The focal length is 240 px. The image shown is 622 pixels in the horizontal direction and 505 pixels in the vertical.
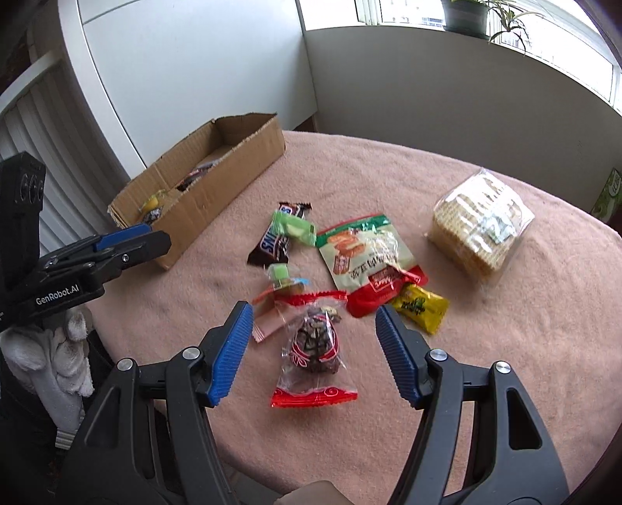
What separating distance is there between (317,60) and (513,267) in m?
0.78

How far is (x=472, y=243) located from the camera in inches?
6.32

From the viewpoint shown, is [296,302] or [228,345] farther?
[296,302]

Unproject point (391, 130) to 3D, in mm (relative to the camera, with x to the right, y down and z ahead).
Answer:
(258, -375, 691)

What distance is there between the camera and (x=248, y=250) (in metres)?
0.23

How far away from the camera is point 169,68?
0.30 metres

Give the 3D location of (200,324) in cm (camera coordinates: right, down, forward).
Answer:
(-10.1, 7.1, 18.9)

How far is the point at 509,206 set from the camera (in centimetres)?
16.8

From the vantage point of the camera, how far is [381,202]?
24.8 cm

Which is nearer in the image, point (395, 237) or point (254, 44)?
point (395, 237)

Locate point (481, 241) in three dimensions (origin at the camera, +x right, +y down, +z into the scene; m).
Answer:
(0.138, -0.003, 0.160)

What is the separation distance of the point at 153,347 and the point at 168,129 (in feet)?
1.27

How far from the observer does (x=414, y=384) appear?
2.38 inches

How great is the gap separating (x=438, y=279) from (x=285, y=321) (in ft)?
0.43

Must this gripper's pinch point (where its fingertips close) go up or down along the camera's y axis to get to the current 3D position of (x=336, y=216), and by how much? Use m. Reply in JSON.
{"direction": "up", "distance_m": 0.066}

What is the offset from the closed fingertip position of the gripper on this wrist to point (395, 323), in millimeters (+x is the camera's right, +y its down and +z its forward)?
(33, -5, -39)

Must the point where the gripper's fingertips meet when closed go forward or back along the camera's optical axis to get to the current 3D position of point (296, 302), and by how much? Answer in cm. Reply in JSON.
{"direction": "forward", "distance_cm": 4.5}

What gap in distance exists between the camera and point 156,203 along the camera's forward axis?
11.96 inches

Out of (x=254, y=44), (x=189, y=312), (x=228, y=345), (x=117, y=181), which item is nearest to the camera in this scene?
(x=228, y=345)

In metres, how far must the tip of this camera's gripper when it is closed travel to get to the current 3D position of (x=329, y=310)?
0.04

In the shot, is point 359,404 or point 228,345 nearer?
point 228,345

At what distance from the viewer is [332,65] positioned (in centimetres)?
59.9

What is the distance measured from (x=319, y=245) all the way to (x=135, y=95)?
1.343ft

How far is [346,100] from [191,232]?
2.241 ft

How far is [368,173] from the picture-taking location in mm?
281

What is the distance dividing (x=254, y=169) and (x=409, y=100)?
56.5cm

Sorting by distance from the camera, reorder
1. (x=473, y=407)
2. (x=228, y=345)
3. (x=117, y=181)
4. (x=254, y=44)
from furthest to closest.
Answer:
(x=254, y=44)
(x=117, y=181)
(x=473, y=407)
(x=228, y=345)
